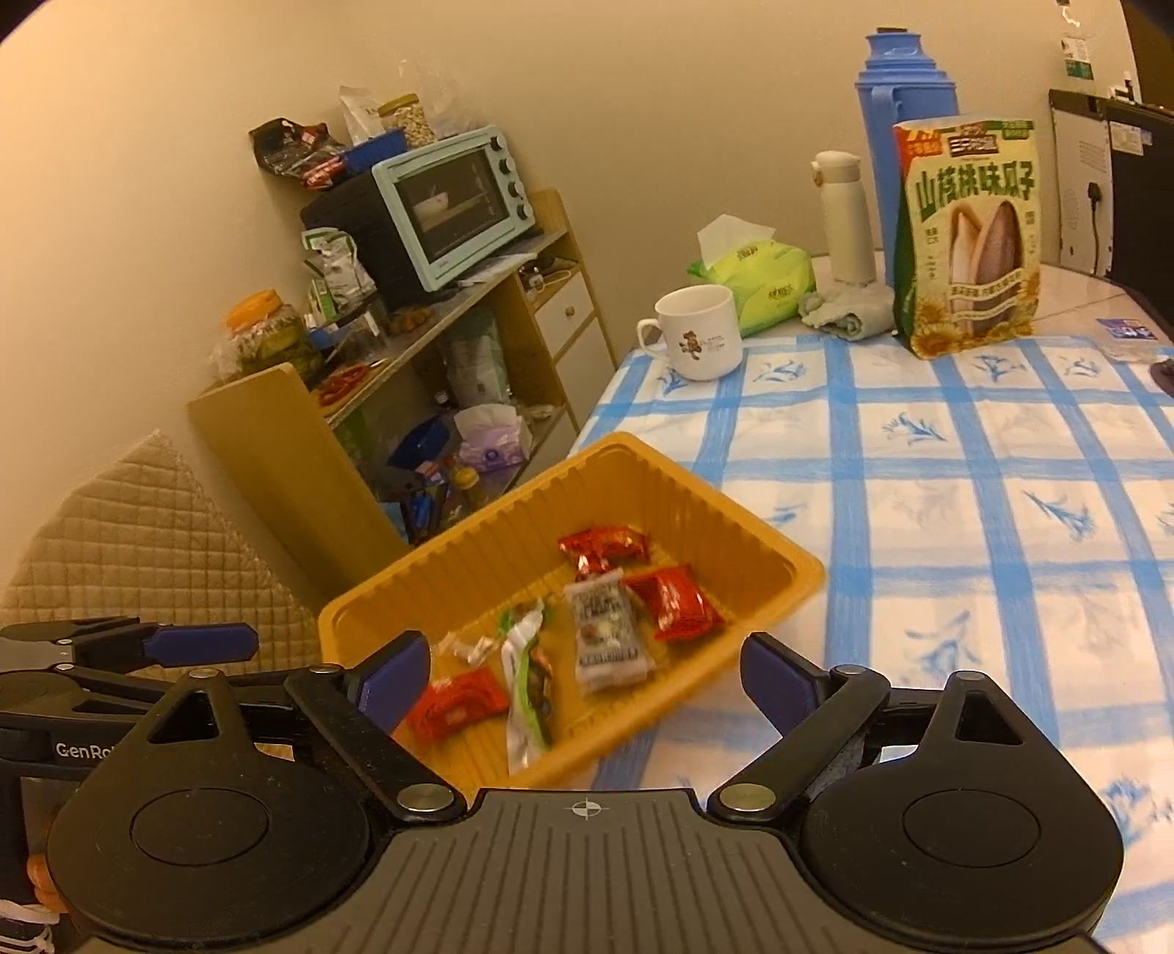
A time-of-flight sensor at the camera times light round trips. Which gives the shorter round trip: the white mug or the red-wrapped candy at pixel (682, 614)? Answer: the red-wrapped candy
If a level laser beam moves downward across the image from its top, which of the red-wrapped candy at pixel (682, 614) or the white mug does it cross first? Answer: the white mug
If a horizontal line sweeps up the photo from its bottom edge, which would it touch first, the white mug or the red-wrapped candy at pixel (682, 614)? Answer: the red-wrapped candy
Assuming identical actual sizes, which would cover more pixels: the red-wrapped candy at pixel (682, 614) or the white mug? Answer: the red-wrapped candy
